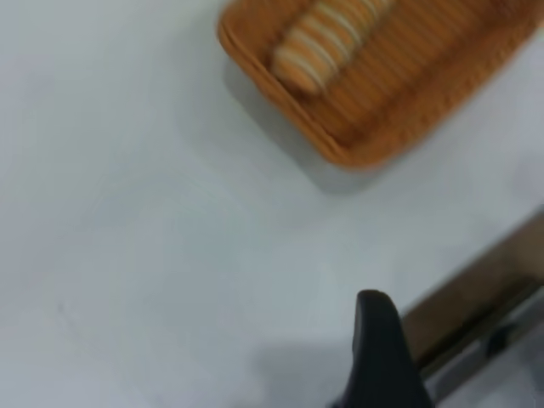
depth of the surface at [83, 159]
0.536 m
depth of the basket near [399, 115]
0.494 m
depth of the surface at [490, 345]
0.905 m
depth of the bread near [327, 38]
0.487 m
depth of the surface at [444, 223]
0.499 m
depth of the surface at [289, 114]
0.430 m
